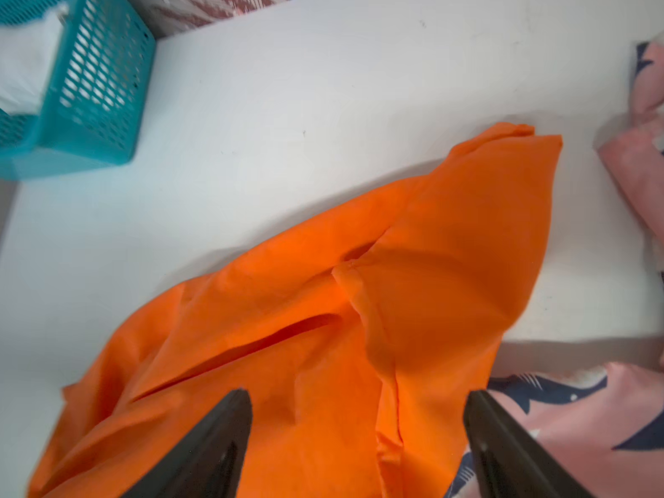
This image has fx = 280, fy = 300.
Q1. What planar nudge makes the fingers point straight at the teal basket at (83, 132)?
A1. Left 12.4 inches, up 1.9 inches.

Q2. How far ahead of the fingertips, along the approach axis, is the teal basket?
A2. 10.9 inches.

